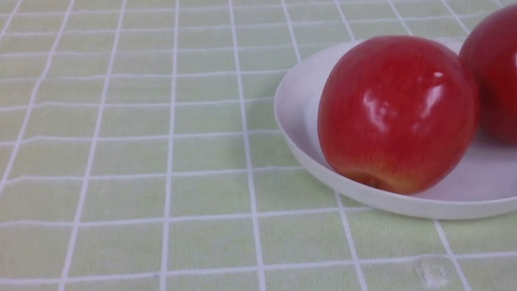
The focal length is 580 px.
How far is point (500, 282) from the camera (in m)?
0.278
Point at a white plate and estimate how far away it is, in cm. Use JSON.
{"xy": [497, 179], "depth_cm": 33.3}
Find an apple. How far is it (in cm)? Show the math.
Location: (398, 111)
Edges: (321, 93), (476, 132)
Span in the image = √((476 - 321)² + (132 - 93)²) = 160 px
True span ≈ 8.0 cm
Depth = focal length · true span / span in the image = 580 · 8.0 / 160 = 29.0 cm
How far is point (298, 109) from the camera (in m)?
0.384
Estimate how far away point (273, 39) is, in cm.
47.6
